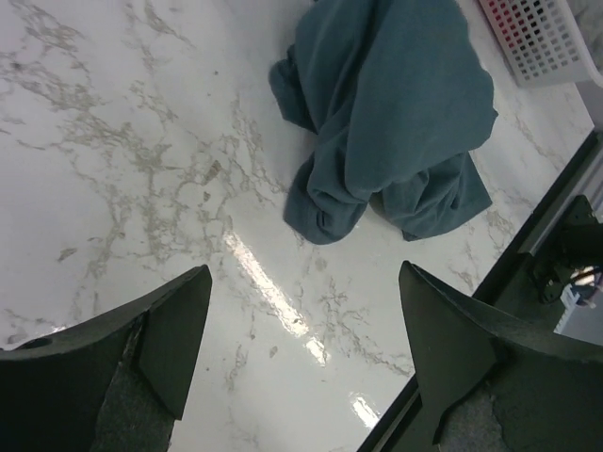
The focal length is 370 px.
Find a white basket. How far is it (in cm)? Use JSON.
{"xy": [537, 32], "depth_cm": 47.6}
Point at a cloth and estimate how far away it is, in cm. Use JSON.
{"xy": [383, 77], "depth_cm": 26.8}
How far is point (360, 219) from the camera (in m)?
0.391
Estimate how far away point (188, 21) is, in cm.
32.5
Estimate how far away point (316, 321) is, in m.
0.355
